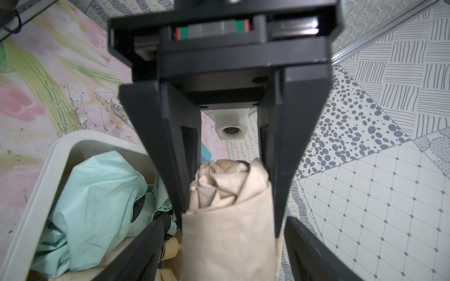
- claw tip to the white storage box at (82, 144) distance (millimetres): 176
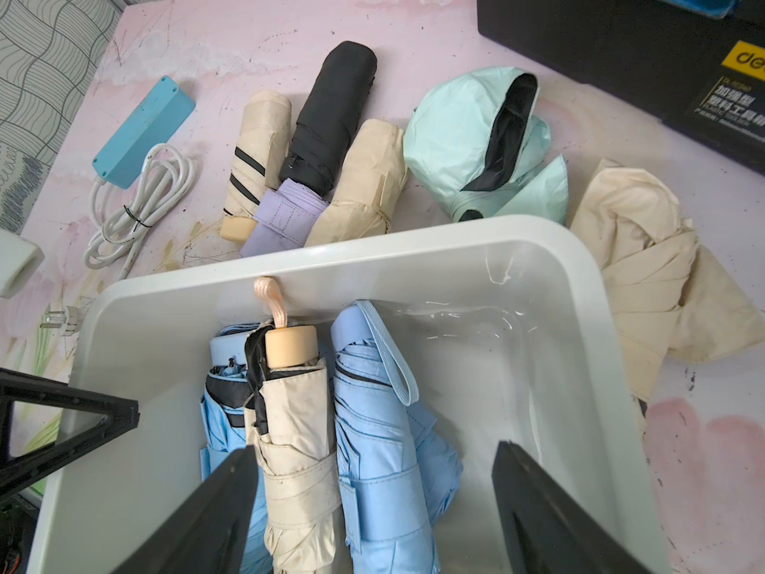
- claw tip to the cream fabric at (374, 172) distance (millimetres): 228
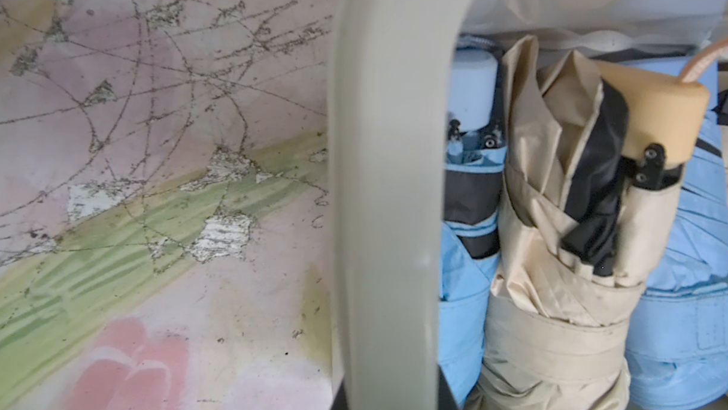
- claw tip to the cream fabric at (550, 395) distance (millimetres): 107
